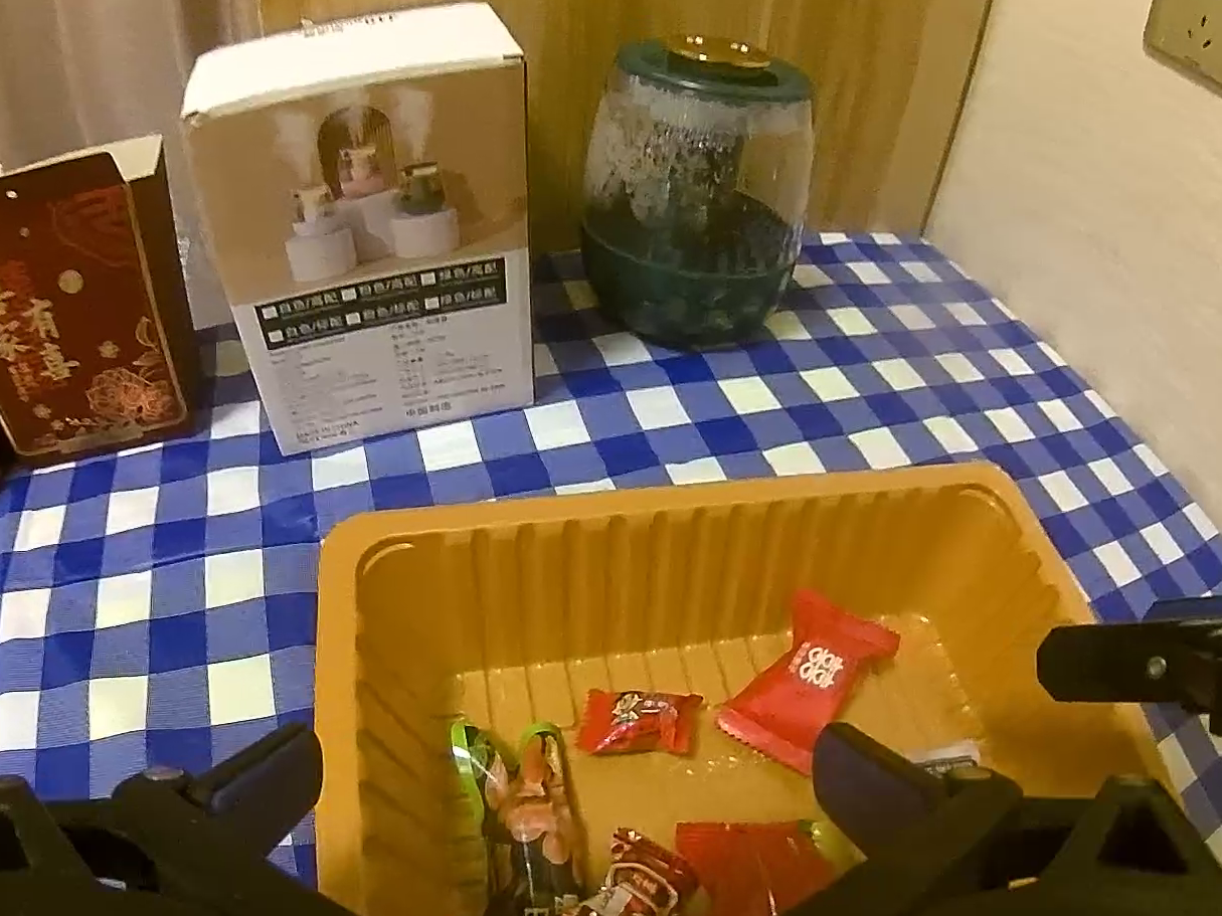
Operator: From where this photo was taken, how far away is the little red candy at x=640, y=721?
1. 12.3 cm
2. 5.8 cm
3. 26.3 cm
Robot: 3. 26.3 cm
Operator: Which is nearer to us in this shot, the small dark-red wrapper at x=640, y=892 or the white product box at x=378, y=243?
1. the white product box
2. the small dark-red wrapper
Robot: 2. the small dark-red wrapper
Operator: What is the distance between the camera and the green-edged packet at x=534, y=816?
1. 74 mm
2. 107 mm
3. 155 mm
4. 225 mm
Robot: 4. 225 mm
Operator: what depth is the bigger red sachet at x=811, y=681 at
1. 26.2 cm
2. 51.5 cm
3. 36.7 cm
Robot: 1. 26.2 cm
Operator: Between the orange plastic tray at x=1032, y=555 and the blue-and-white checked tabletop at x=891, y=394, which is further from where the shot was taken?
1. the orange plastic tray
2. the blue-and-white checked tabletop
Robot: 2. the blue-and-white checked tabletop
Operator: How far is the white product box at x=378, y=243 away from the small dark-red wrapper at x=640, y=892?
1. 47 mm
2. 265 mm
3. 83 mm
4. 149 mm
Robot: 2. 265 mm
